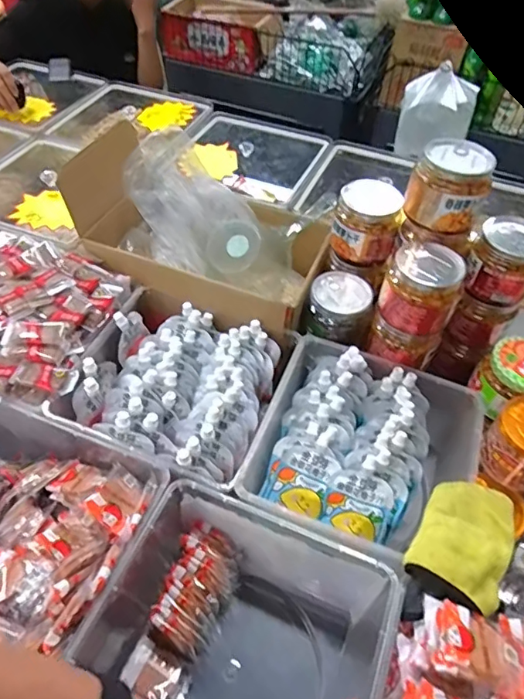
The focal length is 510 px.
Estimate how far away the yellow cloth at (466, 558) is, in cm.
60.2
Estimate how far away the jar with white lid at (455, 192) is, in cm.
72.9
